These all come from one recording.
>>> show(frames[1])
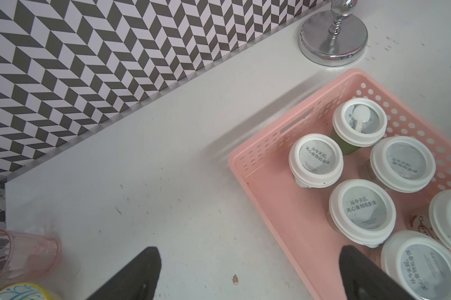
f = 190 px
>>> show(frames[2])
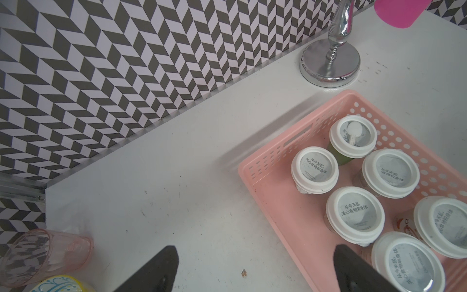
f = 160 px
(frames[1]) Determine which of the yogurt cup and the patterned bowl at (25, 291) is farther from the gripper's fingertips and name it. patterned bowl
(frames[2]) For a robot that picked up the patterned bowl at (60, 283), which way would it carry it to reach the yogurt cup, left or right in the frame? right
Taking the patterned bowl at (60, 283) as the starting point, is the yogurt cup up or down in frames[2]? up
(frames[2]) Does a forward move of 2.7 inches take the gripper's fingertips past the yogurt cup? no
